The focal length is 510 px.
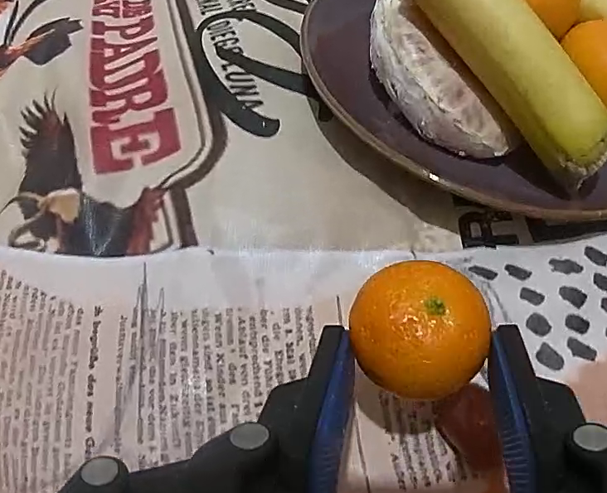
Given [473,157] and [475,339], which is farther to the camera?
[473,157]

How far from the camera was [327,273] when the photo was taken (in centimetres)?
17.6

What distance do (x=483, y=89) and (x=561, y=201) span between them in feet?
0.174

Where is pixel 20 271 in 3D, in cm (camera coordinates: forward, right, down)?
(17.7, -11.2, 1.1)

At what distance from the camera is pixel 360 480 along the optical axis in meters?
0.140

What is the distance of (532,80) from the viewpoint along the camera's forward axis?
0.160m

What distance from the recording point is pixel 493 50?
0.163 m

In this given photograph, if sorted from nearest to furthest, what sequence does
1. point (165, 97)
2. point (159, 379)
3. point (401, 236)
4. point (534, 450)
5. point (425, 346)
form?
point (534, 450) → point (425, 346) → point (159, 379) → point (401, 236) → point (165, 97)

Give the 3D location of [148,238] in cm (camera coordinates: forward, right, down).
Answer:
(18.5, -5.8, -0.2)

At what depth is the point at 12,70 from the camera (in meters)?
0.224

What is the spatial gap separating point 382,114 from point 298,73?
51 millimetres

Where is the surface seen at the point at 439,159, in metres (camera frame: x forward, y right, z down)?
(0.184, 0.051, -0.033)

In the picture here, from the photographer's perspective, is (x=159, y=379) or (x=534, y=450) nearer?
(x=534, y=450)

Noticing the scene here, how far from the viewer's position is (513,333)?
0.354 ft

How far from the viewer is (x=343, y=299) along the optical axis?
171 millimetres

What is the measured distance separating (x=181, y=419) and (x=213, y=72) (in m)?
0.146

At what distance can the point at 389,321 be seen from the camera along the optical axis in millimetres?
111

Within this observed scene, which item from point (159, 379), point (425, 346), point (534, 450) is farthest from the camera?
point (159, 379)

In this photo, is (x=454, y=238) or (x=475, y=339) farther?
(x=454, y=238)

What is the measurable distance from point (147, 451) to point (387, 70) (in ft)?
0.533

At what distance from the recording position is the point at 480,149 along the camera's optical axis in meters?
0.183

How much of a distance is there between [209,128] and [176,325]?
8.2 centimetres

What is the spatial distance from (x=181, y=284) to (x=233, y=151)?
0.188 feet
